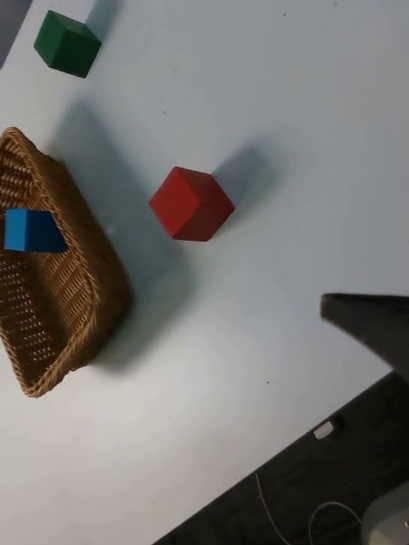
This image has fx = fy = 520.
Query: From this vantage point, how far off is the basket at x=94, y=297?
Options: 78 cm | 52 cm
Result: 52 cm
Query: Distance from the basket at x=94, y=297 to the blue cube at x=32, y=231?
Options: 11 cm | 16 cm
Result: 16 cm
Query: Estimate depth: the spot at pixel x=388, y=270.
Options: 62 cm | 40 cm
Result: 40 cm
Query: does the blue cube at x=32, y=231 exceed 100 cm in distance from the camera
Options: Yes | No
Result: No
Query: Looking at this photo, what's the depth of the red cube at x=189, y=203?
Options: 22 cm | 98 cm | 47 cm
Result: 47 cm
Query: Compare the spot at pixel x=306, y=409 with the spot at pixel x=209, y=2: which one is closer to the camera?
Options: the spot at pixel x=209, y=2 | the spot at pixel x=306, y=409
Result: the spot at pixel x=306, y=409
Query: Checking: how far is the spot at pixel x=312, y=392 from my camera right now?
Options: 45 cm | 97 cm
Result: 45 cm
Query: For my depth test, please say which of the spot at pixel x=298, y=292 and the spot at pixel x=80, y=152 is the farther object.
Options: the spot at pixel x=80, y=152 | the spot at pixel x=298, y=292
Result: the spot at pixel x=80, y=152
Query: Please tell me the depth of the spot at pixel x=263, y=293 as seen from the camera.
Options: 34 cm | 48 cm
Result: 48 cm
